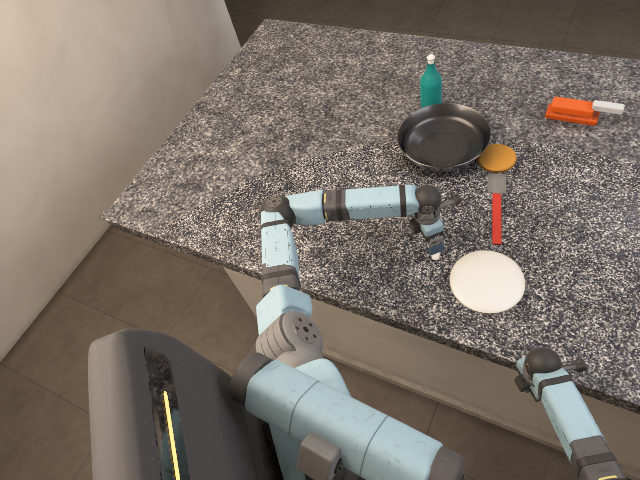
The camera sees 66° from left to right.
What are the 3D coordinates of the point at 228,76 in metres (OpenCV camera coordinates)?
(-0.399, -0.714, 2.163)

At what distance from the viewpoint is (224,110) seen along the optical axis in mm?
2035

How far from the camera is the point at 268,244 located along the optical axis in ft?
3.981

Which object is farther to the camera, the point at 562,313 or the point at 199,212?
the point at 199,212

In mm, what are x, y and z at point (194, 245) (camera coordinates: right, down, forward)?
(-418, 18, 1650)

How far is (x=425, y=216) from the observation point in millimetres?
1311

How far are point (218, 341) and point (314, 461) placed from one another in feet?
6.054

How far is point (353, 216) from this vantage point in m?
1.322

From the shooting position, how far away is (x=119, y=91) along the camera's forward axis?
2.838 m

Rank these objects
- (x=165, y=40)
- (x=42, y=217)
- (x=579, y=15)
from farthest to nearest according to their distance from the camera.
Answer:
(x=579, y=15), (x=165, y=40), (x=42, y=217)

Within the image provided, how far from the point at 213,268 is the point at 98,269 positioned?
2.338 feet

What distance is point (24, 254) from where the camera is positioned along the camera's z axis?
258.1 centimetres

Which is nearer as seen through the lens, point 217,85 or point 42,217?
point 217,85

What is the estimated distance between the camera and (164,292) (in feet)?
8.810

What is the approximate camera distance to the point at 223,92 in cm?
210.5

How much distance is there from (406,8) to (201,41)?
157.8 cm

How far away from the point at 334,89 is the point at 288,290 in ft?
3.770

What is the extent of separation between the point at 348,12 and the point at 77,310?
2.910 m

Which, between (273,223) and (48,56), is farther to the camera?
(48,56)

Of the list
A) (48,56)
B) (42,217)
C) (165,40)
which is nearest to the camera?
(48,56)

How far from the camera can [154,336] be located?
681 mm

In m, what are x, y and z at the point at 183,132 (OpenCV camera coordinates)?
(-0.552, -0.435, 2.004)

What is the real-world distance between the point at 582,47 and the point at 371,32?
5.908 ft
